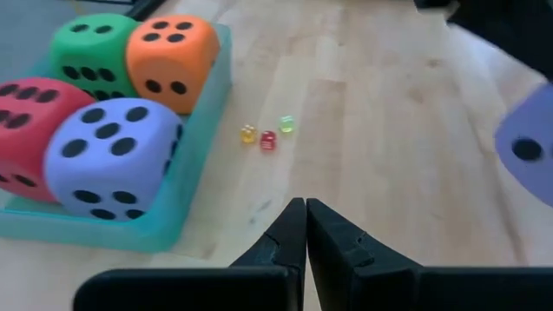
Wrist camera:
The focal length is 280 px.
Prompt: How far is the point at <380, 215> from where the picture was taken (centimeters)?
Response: 23.9

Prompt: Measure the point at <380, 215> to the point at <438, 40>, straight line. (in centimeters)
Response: 32.5

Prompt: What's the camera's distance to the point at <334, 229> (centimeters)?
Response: 7.7

